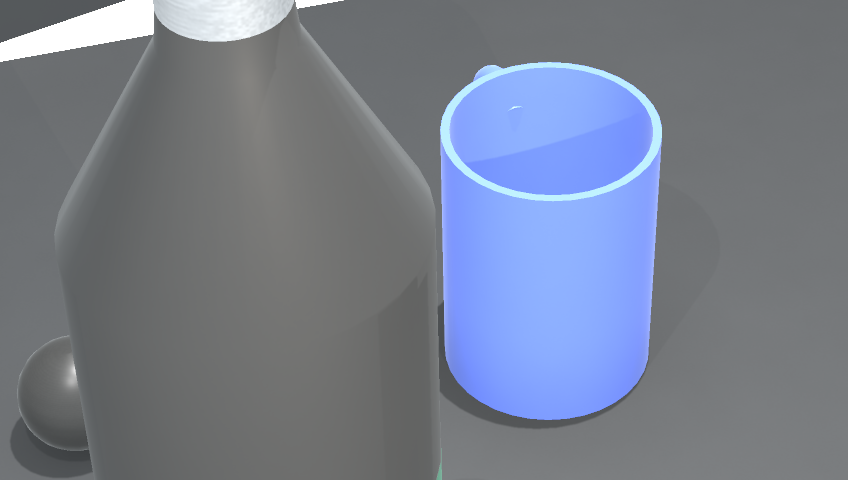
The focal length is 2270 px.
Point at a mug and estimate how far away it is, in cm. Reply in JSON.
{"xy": [548, 258], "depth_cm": 74.6}
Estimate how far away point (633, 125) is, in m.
0.778
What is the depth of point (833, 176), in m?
0.892
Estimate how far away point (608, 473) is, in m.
0.777
